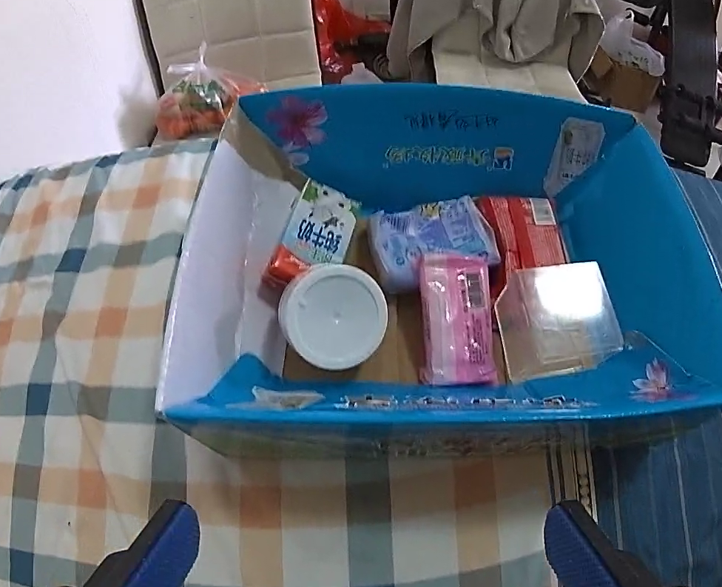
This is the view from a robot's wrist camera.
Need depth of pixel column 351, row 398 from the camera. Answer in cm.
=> 26.1
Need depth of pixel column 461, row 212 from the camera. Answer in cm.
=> 34.1
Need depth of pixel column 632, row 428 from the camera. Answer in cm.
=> 21.8
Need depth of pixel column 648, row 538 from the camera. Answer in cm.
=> 24.2
